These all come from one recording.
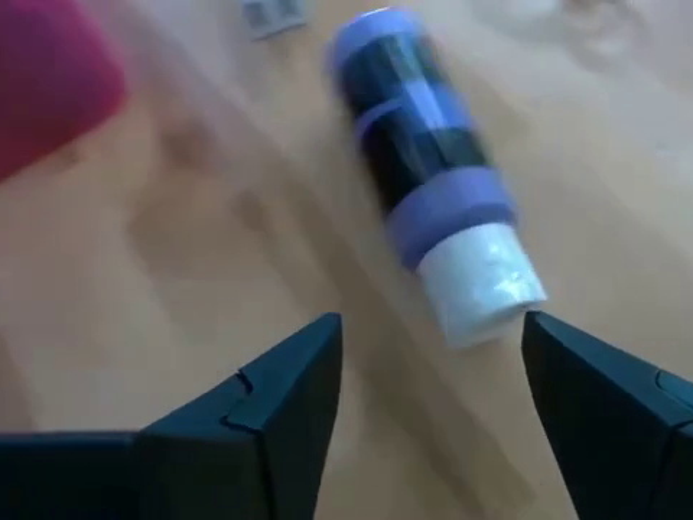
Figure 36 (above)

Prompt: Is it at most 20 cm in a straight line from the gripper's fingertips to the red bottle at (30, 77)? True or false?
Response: True

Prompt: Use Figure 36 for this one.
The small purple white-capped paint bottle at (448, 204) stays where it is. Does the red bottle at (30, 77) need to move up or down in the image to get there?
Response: Down

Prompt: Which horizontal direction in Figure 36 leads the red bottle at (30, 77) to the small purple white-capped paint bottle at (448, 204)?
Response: Right

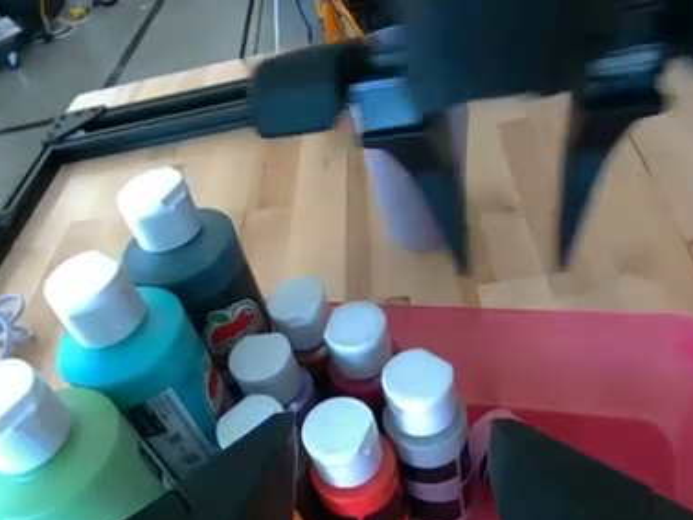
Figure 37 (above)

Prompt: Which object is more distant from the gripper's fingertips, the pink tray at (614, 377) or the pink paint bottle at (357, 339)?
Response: The pink tray

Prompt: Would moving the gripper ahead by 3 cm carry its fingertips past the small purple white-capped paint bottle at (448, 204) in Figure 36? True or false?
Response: True

